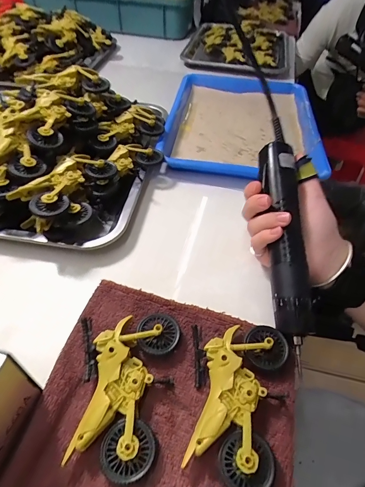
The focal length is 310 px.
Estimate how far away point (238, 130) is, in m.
0.533
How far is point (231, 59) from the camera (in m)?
0.772
